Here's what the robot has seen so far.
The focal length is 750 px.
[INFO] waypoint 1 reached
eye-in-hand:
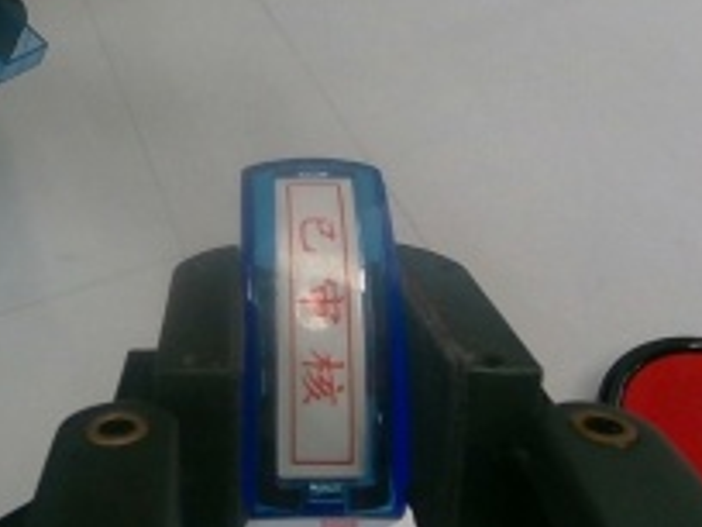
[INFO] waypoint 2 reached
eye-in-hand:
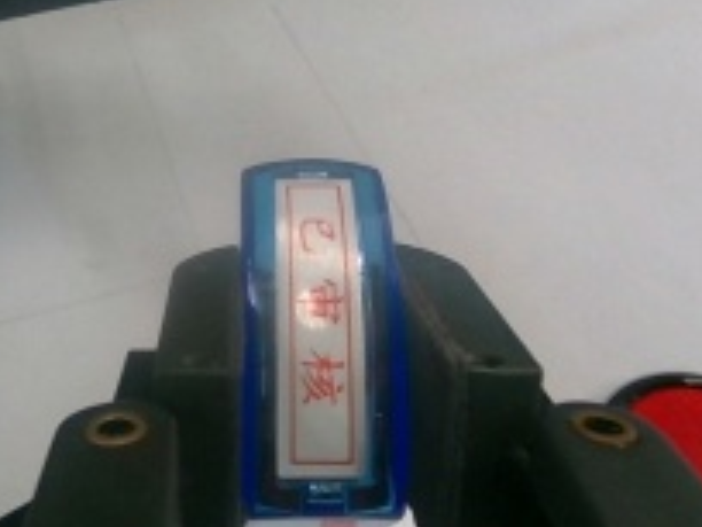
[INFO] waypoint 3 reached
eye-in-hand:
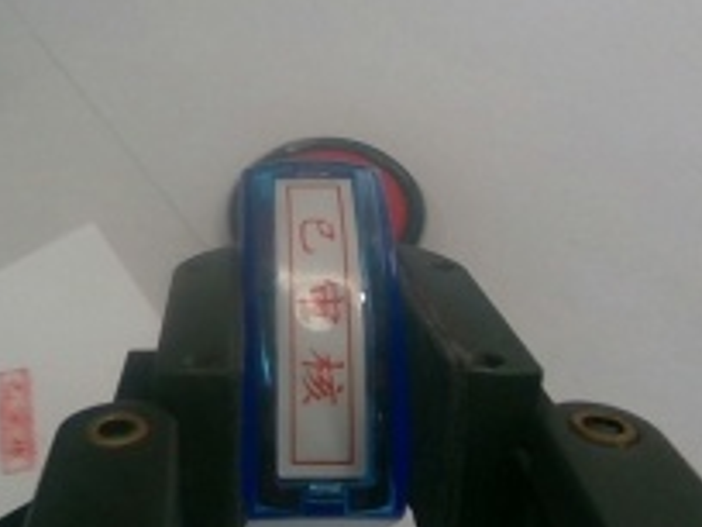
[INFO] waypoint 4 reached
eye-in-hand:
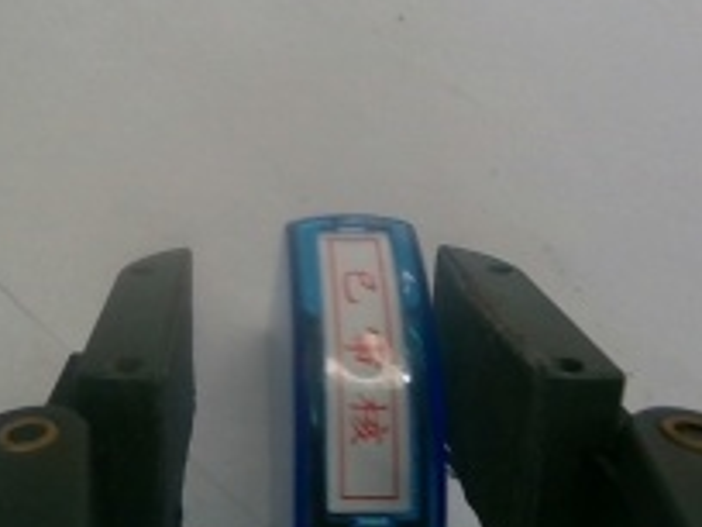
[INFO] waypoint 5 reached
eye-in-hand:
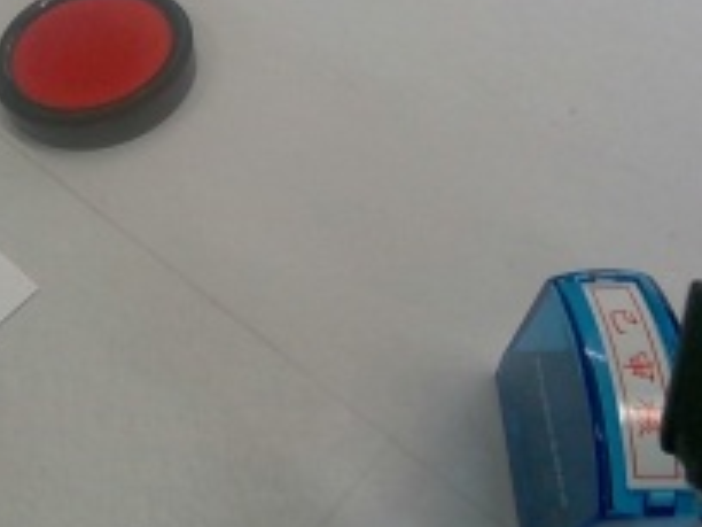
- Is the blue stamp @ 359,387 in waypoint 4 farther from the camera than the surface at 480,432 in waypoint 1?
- yep
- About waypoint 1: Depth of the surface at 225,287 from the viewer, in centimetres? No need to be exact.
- 9 cm
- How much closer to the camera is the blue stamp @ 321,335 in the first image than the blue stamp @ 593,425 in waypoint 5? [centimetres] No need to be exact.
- 4 cm
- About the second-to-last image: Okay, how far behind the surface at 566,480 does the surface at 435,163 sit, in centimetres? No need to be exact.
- 10 cm
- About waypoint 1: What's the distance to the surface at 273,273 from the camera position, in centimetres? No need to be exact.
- 9 cm
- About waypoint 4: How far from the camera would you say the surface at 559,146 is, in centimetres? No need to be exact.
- 19 cm
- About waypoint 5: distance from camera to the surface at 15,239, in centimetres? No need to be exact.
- 22 cm
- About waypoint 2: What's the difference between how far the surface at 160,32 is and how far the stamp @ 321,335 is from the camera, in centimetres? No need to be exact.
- 36 cm
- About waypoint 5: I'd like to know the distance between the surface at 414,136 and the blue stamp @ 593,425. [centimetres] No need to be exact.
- 13 cm
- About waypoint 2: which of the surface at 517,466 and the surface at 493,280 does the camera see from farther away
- the surface at 493,280
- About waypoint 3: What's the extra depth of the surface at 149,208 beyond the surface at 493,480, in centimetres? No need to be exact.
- 20 cm
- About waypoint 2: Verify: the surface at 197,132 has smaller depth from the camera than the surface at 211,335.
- nope
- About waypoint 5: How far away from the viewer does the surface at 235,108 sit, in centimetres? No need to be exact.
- 24 cm
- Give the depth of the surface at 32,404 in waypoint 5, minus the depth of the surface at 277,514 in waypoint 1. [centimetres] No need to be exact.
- 10 cm
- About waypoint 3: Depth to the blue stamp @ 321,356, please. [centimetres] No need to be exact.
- 9 cm
